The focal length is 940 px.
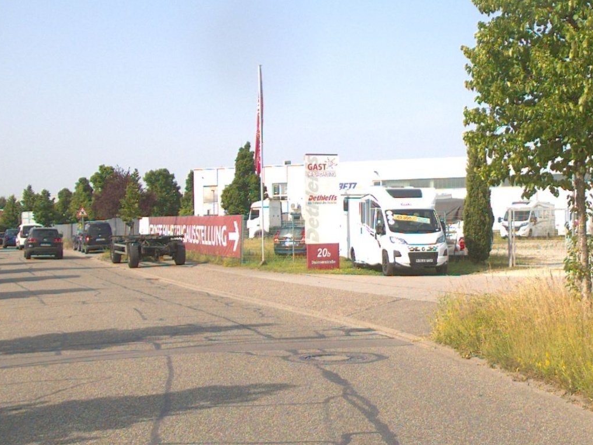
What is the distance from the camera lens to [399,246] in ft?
96.9

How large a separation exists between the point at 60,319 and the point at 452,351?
9.62 meters

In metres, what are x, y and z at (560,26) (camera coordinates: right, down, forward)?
(3.19, -2.27, 11.20)

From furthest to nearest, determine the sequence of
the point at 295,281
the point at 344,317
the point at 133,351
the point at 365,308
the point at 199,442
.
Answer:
the point at 295,281
the point at 365,308
the point at 344,317
the point at 133,351
the point at 199,442

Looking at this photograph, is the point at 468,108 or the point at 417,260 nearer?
the point at 468,108

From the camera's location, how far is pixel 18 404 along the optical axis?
9411mm

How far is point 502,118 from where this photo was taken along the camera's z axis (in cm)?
1156

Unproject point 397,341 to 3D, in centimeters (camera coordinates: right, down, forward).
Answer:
(145, 164, 1349)

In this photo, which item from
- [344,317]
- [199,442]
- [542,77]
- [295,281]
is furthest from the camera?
[295,281]

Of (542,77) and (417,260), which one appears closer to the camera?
(542,77)

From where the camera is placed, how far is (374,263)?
31.3 meters

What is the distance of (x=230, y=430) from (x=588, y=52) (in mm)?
5713

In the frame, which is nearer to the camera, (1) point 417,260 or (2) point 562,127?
(2) point 562,127

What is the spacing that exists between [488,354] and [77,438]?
5.39 meters

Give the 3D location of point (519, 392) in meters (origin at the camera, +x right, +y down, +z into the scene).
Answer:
(2.15, 1.58, 8.95)

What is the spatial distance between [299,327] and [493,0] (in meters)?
6.71

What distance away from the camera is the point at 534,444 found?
664 cm

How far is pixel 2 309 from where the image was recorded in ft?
75.7

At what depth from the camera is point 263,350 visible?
1275cm

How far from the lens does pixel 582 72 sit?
34.8 ft

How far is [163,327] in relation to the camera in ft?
53.7

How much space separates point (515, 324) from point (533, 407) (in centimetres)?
289

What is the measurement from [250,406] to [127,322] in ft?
32.2
